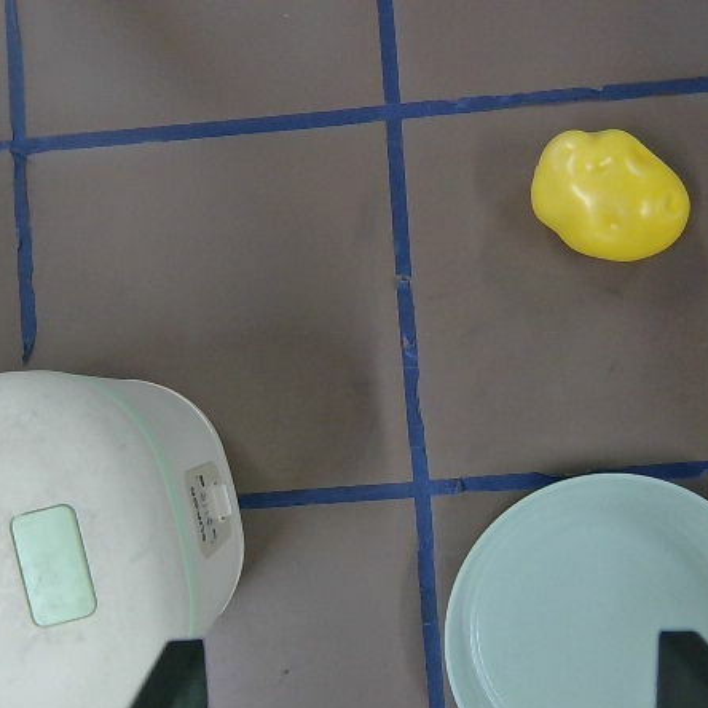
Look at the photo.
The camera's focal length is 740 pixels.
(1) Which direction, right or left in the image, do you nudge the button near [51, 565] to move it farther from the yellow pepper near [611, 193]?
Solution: left
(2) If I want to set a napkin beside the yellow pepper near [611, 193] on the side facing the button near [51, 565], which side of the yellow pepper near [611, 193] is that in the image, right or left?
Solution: left
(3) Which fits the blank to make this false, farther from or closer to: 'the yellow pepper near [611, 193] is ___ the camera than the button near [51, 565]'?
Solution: closer to
